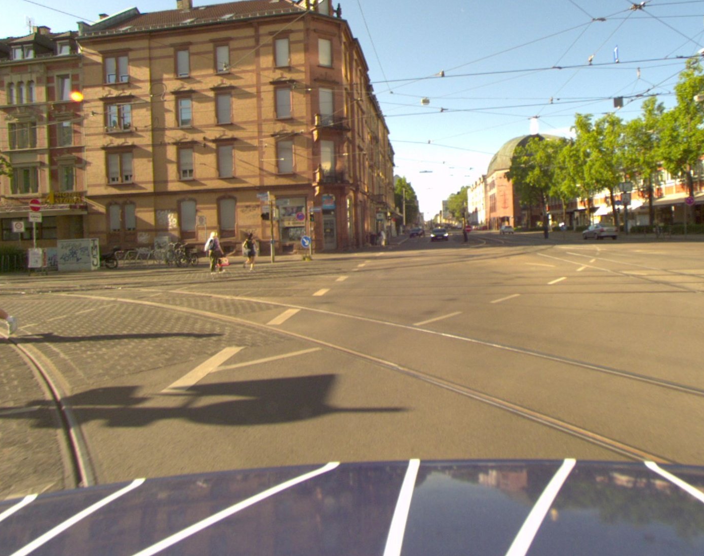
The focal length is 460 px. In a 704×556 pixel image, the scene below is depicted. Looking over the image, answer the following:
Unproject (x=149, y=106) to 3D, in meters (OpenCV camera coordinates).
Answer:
(-14.90, -13.00, 35.72)

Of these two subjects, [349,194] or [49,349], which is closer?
[49,349]

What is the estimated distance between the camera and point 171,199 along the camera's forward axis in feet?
116

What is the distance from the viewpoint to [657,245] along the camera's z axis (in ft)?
45.7

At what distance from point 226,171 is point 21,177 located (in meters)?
17.1

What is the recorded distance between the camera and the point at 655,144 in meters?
44.4

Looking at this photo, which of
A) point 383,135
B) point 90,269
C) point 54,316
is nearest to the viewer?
point 54,316

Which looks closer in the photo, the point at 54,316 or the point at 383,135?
the point at 54,316

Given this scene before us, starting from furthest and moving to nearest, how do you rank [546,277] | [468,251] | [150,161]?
[150,161] → [468,251] → [546,277]

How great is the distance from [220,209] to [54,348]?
28.0 meters

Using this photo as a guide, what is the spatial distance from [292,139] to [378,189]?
70.2ft

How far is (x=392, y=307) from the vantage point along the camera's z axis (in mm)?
9545

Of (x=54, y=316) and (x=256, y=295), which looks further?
(x=256, y=295)

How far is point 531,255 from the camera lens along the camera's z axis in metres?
11.9

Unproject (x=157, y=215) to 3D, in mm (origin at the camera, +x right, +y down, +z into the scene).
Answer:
(-14010, -4769, 35909)

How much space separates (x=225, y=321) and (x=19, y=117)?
129 feet

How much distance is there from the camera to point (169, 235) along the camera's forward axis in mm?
35279

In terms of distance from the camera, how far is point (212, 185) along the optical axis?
34.3 m

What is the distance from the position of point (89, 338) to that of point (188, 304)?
132 inches

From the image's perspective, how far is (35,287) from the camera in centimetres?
1697

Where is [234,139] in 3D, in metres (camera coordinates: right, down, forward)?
(-8.14, -9.92, 33.32)

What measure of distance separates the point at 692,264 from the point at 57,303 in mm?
14792

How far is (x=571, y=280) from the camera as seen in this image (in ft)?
23.9
